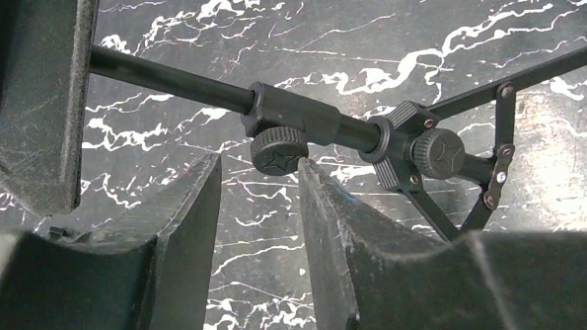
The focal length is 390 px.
Q1. Pushing the round joint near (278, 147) away from the round knob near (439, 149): right or left, camera view?
A1. Left.

Q2. Does moving the round knob rightward, as the camera sees it, eat into the gap between it and the round joint?
A2. No.

